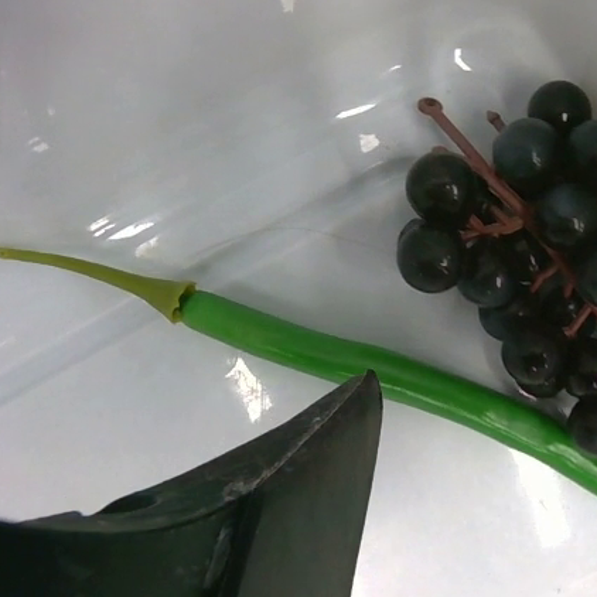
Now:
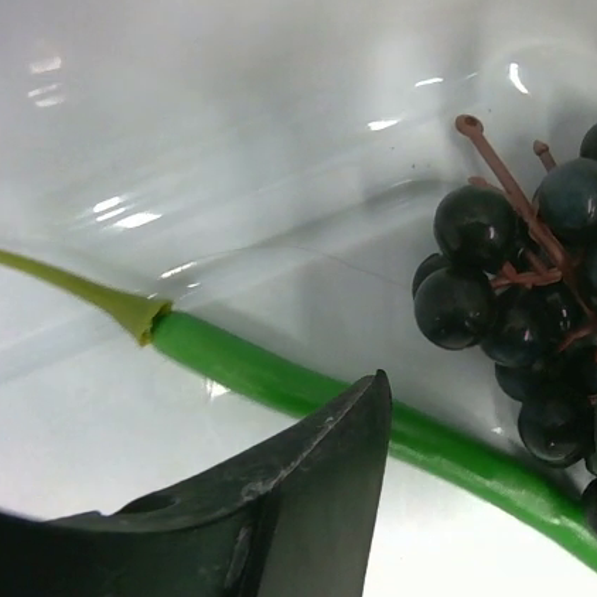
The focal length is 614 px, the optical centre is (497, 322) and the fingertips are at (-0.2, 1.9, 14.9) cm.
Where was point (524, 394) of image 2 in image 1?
[505, 332]
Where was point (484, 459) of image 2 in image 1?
[478, 397]
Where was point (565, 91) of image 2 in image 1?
[509, 65]
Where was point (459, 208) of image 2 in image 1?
[424, 172]
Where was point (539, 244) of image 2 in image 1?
[500, 197]
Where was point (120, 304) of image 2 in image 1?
[152, 289]
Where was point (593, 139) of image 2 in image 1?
[537, 102]
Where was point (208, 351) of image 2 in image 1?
[229, 323]
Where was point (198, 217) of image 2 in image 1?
[208, 209]
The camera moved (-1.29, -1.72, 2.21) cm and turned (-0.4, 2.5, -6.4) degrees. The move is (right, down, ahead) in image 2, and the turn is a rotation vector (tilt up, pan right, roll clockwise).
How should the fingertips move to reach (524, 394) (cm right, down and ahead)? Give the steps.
Same point in image 1: (505, 332)
Lens distortion: small
Without the rotation = (505, 332) rotated by (0.4, -2.5, 6.4) degrees = (477, 327)
Disparity in y = 327 - 394 = -67 px
Pixels from centre = 327 - 322 = 5 px
Depth = (focal length * move down - pixels from centre * move ahead) / disparity = (614 * (-1.72) - 5 * 2.21) / (-67) = (-1056.08 - 11.05) / (-67) = -1067.13 / (-67) = 15.9 cm
Right of the camera = (x - centre x) * depth / focal length = (524 - 497) * 15.9 / 614 = 0.7 cm
Down from the camera = (y - centre y) * depth / focal length = (394 - 322) * 15.9 / 614 = 1.9 cm
From the fingertips = (right, down, depth) - fingertips = (0.7, 1.9, 15.9) - (-0.2, 1.9, 14.9) = (0.9, 0.0, 1.0) cm
If I closed now, would that point be between the fingertips? maybe
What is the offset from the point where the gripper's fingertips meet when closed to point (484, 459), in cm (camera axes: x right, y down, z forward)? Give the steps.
Same point in image 1: (478, 397)
Lens distortion: small
Without the rotation = (478, 397) rotated by (0.4, -2.5, 6.4) degrees = (443, 389)
Disparity in y = 389 - 459 = -70 px
Pixels from centre = 389 - 322 = 67 px
Depth = (focal length * move down - pixels from centre * move ahead) / disparity = (614 * (-1.72) - 67 * 2.21) / (-70) = (-1056.08 - 148.07) / (-70) = -1204.15 / (-70) = 17.2 cm
Right of the camera = (x - centre x) * depth / focal length = (484 - 497) * 17.2 / 614 = -0.4 cm
Down from the camera = (y - centre y) * depth / focal length = (459 - 322) * 17.2 / 614 = 3.8 cm
From the fingertips = (right, down, depth) - fingertips = (-0.4, 3.8, 17.2) - (-0.2, 1.9, 14.9) = (-0.2, 1.9, 2.3) cm
If I closed now, would that point be between the fingertips? no
